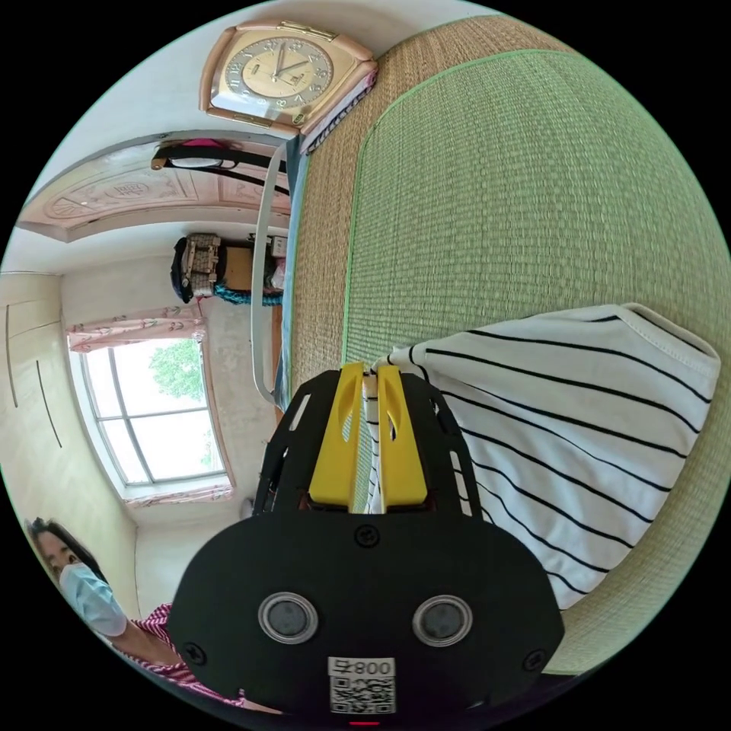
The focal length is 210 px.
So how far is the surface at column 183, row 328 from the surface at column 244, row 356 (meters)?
0.70
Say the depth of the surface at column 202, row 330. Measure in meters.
1.64
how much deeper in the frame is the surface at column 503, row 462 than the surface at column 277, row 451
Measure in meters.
0.05
